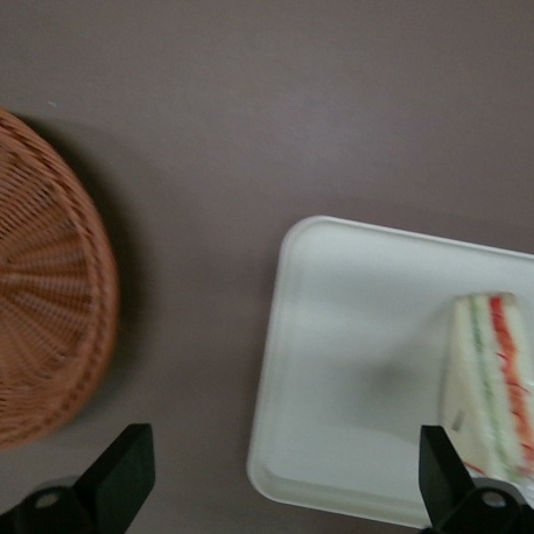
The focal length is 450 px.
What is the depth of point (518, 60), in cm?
34.3
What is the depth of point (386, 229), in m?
0.37
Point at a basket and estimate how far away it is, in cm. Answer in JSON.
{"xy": [32, 267], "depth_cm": 37.9}
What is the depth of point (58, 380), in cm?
38.6
